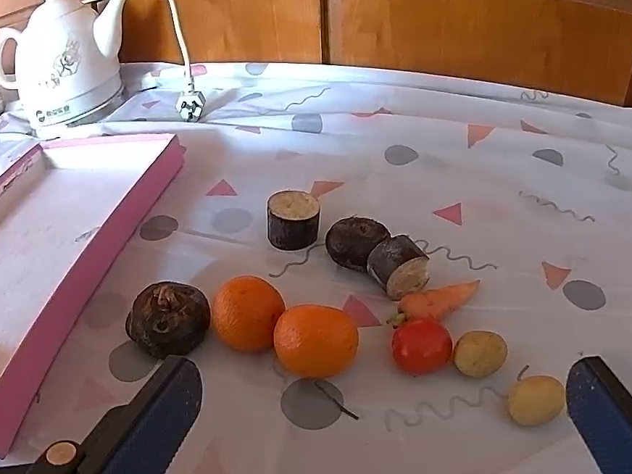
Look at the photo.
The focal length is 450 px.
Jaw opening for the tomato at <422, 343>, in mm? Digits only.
31
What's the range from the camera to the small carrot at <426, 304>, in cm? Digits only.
23.7
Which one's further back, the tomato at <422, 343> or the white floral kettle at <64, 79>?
white floral kettle
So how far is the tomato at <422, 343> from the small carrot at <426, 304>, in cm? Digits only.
2.9
